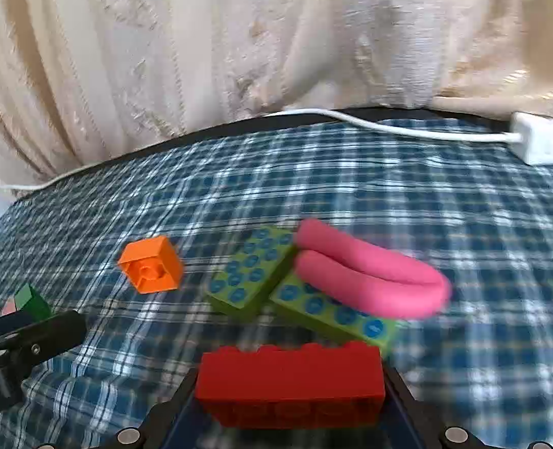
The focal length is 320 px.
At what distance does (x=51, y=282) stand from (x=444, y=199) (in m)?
0.352

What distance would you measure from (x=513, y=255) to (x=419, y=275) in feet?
0.281

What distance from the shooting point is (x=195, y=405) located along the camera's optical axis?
0.089m

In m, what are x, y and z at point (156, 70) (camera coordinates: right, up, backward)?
(-0.161, 0.217, -0.371)

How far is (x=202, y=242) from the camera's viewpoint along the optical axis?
8.91 inches

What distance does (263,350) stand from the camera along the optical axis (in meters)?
0.102

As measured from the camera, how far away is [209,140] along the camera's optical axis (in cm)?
39.2

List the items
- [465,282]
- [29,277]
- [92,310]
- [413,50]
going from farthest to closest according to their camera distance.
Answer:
[29,277], [413,50], [92,310], [465,282]

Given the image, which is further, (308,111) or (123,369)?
(308,111)

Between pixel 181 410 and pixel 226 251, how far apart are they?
0.137 meters

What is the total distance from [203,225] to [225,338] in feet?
0.360

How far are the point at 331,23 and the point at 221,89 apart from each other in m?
0.166

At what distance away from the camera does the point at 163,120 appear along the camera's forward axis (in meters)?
0.434

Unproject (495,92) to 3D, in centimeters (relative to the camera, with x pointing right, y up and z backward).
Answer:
(22.6, 15.8, -25.9)

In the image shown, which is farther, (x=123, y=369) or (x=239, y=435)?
(x=123, y=369)

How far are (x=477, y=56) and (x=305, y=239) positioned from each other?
1.041ft

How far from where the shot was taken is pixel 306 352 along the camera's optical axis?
98 mm

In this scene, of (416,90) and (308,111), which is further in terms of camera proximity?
(308,111)

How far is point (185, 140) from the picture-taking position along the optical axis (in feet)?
1.377

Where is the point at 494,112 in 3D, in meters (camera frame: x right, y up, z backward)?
(0.217, 0.130, -0.256)

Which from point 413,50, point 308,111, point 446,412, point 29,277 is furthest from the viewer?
point 308,111

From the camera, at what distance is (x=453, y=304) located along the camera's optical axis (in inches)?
5.47

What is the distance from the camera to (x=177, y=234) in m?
0.242
